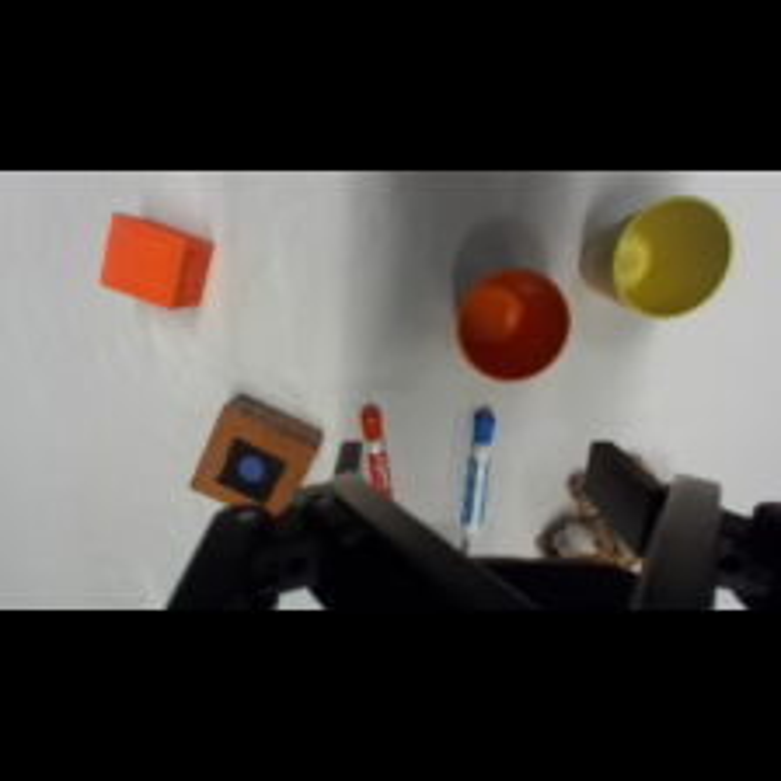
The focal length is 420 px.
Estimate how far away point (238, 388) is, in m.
0.39
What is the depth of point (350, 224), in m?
0.35
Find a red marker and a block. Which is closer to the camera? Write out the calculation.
Red marker: at (371, 420), depth ≈ 38.7 cm
Block: at (148, 263), depth ≈ 31.5 cm
Comparison: 31.5 < 38.7
Answer: block
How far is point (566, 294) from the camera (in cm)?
36.9
